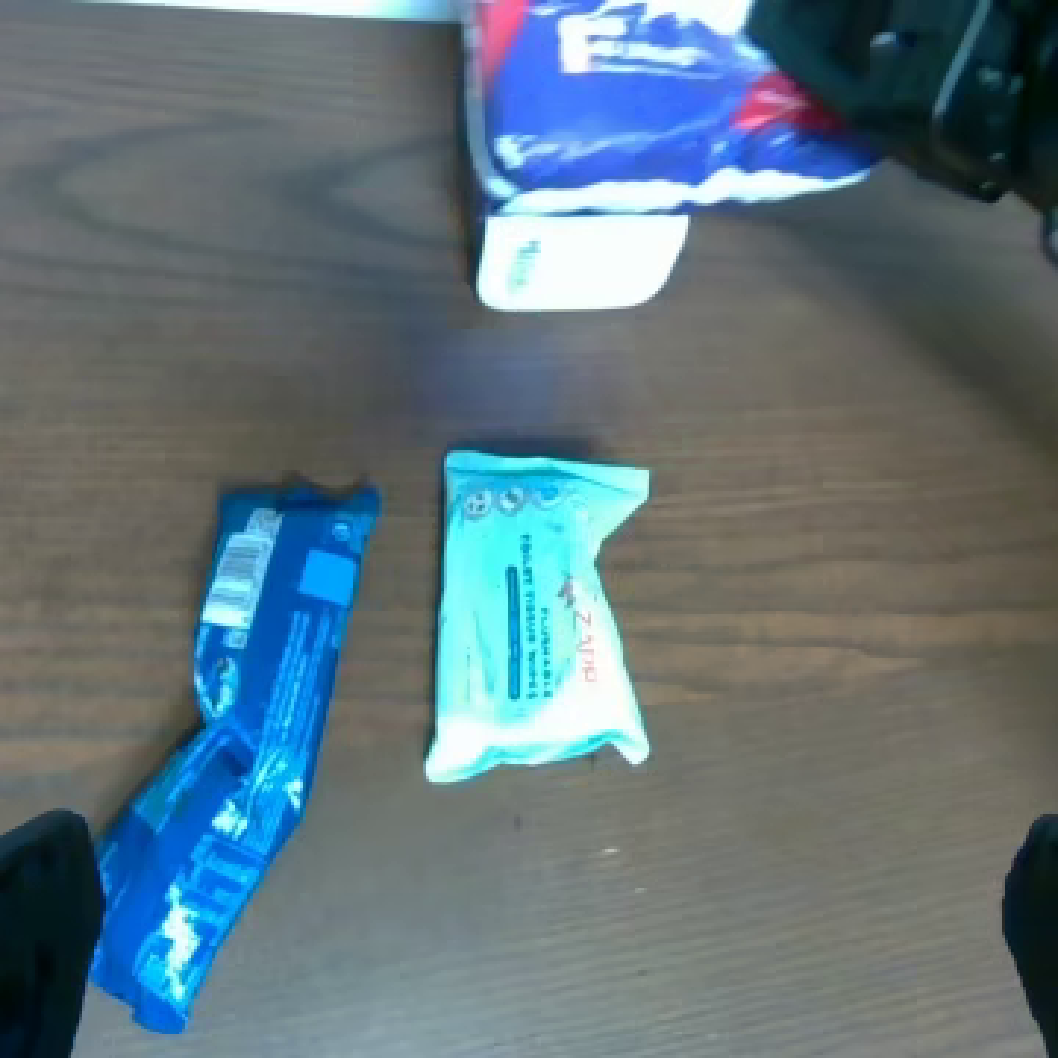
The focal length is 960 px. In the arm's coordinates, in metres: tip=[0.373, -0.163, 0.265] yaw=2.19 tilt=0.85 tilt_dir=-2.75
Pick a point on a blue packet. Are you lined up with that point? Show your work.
Blue packet: pixel (192, 847)
Going straight down, the gripper lands at: (348, 888)
Offset right in the image ≈ -0.053 m
Offset up in the image ≈ 0.012 m
Image right, in the arm's axes = (cos(yaw), sin(yaw)) = (cos(2.19), sin(2.19)) = (-0.580, 0.814)
Image up, in the arm's axes = (-sin(yaw), cos(yaw)) = (-0.814, -0.580)
Move = offset right × image right + offset up × image up = -0.053 × (-0.580, 0.814) + 0.012 × (-0.814, -0.580) = (0.021, -0.050) m
New position = tip + move = (0.373, -0.163) + (0.021, -0.050) = (0.394, -0.213) m
Distance to move = √(0.021² + (-0.050)²) = 0.054 m
Lined up (within 0.02 m)? 0.054 ≥ 0.02, so no
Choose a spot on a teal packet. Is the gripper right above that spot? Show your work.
Teal packet: pixel (536, 703)
Going straight down, the gripper lands at: (348, 888)
Offset right in the image ≈ 0.058 m
Offset up in the image ≈ 0.063 m
Image right, in the arm's axes = (cos(yaw), sin(yaw)) = (cos(2.19), sin(2.19)) = (-0.580, 0.814)
Image up, in the arm's axes = (-sin(yaw), cos(yaw)) = (-0.814, -0.580)
Move = offset right × image right + offset up × image up = 0.058 × (-0.580, 0.814) + 0.063 × (-0.814, -0.580) = (-0.085, 0.011) m
New position = tip + move = (0.373, -0.163) + (-0.085, 0.011) = (0.288, -0.152) m
Distance to move = √((-0.085)² + 0.011²) = 0.086 m
Lined up (within 0.02 m)? 0.086 ≥ 0.02, so no
